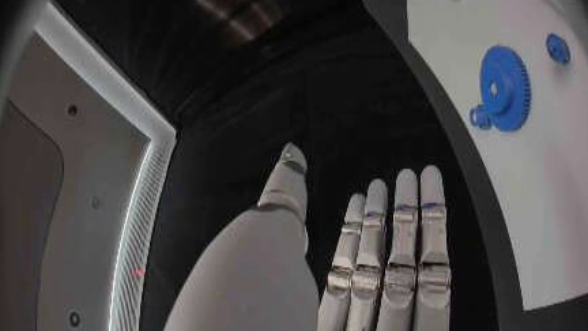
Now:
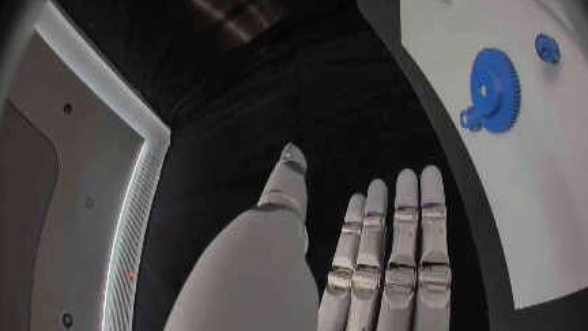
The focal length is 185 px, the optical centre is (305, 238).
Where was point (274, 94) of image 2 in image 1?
[279, 93]
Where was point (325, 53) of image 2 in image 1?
[330, 52]
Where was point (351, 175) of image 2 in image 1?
[354, 174]
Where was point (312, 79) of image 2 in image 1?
[317, 78]
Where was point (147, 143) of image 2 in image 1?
[153, 144]
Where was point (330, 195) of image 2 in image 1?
[336, 194]
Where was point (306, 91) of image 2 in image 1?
[312, 90]
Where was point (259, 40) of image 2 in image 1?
[263, 38]
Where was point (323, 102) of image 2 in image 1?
[328, 101]
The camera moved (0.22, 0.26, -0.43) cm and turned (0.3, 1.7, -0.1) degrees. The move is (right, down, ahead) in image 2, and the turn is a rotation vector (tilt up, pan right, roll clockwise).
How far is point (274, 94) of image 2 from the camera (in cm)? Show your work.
Match in image 1: (279, 93)
Lens distortion: too large to triangulate
Estimated depth ≈ 98.2 cm
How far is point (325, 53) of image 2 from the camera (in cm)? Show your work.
Match in image 1: (330, 52)
Lens distortion: too large to triangulate
Estimated depth ≈ 94.9 cm
